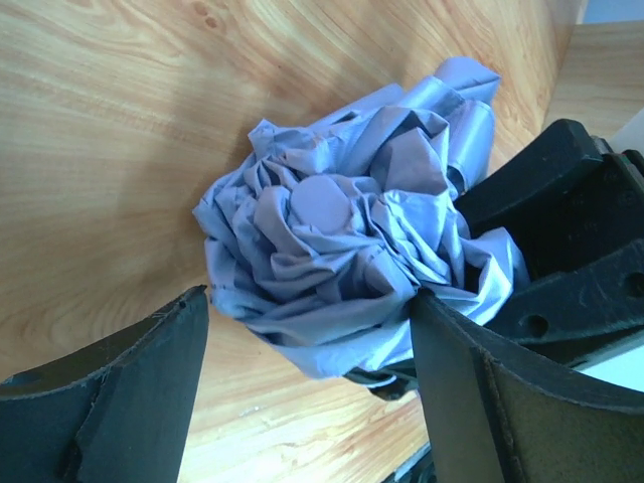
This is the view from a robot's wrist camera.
The depth of the spot at pixel (478, 347) is 9 cm.
Out of the spot at pixel (545, 446) and the spot at pixel (642, 157), closest to the camera is the spot at pixel (545, 446).
For the spot at pixel (386, 149) versus the spot at pixel (336, 21), closer to the camera is the spot at pixel (386, 149).
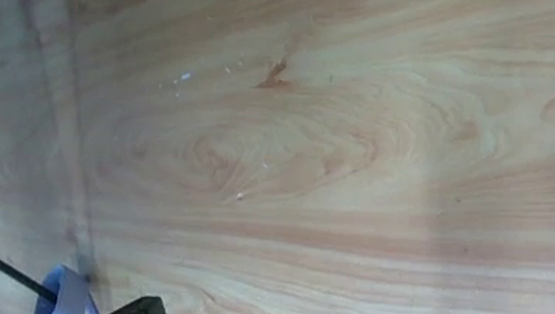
The depth of the spot at pixel (187, 192) is 39 cm.
Out of the spot at pixel (166, 220) and the spot at pixel (258, 307), closest to the camera is the spot at pixel (258, 307).
For the spot at pixel (214, 124) versus the spot at pixel (322, 37), closer to the camera is the spot at pixel (322, 37).
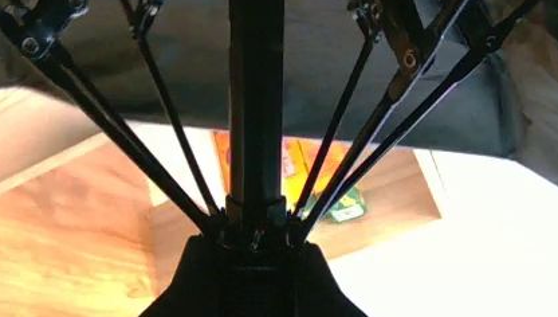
The depth of the spot at pixel (23, 163) is 51 cm.
Out of the spot at pixel (393, 314) and the spot at pixel (75, 218), closest to the camera is the spot at pixel (75, 218).
For the spot at pixel (109, 254) versus the spot at pixel (10, 237), closer to the camera is the spot at pixel (10, 237).
